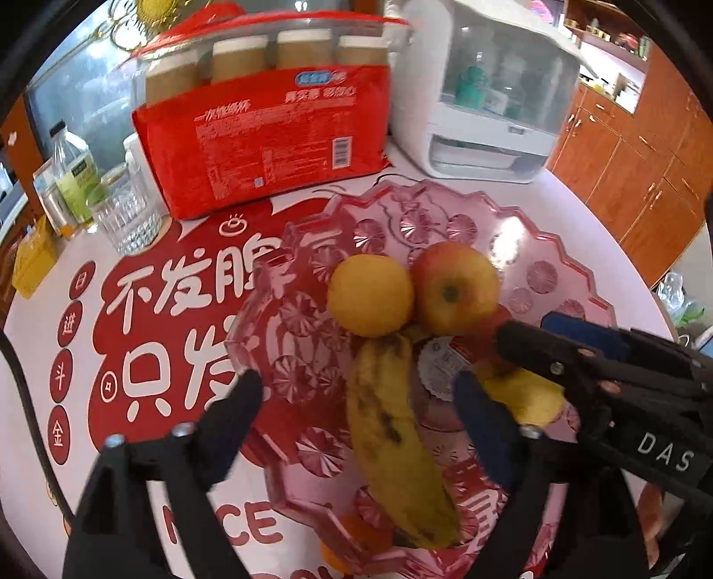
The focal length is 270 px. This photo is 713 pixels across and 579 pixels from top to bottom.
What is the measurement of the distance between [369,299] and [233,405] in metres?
0.095

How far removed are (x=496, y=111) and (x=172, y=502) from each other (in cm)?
42.0

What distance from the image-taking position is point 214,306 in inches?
8.57

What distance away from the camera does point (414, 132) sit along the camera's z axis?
0.997ft

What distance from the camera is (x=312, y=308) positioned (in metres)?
0.176

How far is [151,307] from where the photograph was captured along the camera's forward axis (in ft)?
0.698

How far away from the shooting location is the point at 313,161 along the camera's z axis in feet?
0.920

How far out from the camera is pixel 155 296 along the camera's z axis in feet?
0.719

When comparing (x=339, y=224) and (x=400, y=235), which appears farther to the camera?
(x=400, y=235)

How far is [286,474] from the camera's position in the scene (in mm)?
98

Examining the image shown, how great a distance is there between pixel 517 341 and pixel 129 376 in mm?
280

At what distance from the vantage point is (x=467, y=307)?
165 mm

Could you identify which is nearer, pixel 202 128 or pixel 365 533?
pixel 365 533

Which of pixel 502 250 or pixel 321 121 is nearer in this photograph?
pixel 502 250

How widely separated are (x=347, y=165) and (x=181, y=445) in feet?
1.069

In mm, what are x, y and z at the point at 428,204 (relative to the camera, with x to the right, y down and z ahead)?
(63, -83, 217)

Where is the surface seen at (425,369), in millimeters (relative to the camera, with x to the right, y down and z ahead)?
(52, 50, 193)

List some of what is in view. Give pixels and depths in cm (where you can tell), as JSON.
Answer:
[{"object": "lemon", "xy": [530, 396], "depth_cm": 12.6}, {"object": "yellow box", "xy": [34, 262]}, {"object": "glass tumbler", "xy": [129, 218]}, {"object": "red-yellow apple", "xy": [455, 289], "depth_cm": 16.7}, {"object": "pink cut-pattern tray", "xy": [572, 265], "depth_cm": 18.2}, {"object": "spotted banana", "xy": [392, 436], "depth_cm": 11.4}]
